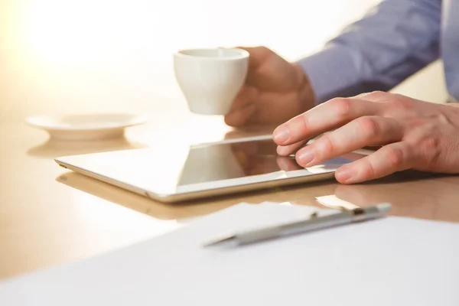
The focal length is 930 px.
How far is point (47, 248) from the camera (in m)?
0.655
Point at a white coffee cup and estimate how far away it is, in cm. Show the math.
Pixel: (210, 77)
Edges: (179, 86), (248, 67)
Span in pixels = sqrt((248 - 179)**2 + (86 - 67)**2) = 72 px
Physical span ~ 7.4 cm
Distance from the camera = focal length * physical span / span in pixels = 930 * 7.4 / 72 = 95.6 cm
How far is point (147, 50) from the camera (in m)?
1.304
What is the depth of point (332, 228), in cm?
67.2
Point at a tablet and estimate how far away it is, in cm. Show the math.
Pixel: (200, 168)
Edges: (62, 166), (360, 157)
Span in pixels = sqrt((360 - 62)**2 + (166 - 157)**2) = 298 px
Physical span ~ 25.3 cm
Distance from the camera = focal length * physical span / span in pixels = 930 * 25.3 / 298 = 79.0 cm
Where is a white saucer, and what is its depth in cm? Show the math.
Pixel: (86, 125)
Edges: (29, 124), (145, 121)
Span in pixels = sqrt((145 - 29)**2 + (124 - 121)**2) = 116 px
Physical span ~ 12.1 cm
Distance from the camera = focal length * physical span / span in pixels = 930 * 12.1 / 116 = 97.0 cm
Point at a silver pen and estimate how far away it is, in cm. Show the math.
Pixel: (305, 226)
Edges: (206, 245), (391, 206)
Span in pixels = sqrt((391 - 206)**2 + (245 - 206)**2) = 189 px
Physical span ~ 13.5 cm
Distance from the camera = focal length * physical span / span in pixels = 930 * 13.5 / 189 = 66.4 cm
